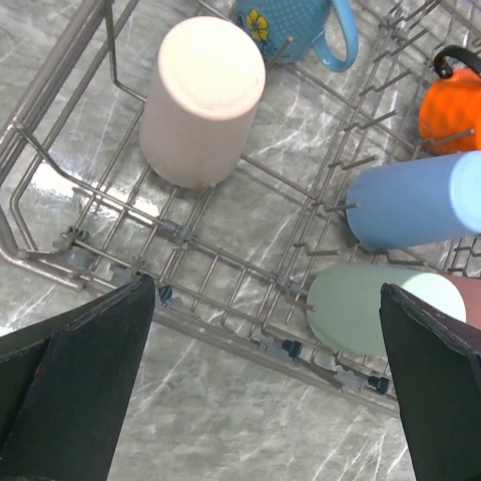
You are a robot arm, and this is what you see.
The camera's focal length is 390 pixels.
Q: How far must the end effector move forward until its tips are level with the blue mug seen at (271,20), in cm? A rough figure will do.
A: 26 cm
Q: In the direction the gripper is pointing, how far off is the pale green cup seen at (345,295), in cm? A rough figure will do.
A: 9 cm
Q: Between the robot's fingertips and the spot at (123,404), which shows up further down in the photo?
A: the spot at (123,404)
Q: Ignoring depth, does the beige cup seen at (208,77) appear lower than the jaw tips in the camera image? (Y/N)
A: N
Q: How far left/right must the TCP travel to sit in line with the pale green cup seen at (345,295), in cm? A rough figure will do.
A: right: 5 cm
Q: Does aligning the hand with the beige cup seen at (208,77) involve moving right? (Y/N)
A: N
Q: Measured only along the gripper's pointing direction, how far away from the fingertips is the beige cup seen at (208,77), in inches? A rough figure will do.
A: 5 in
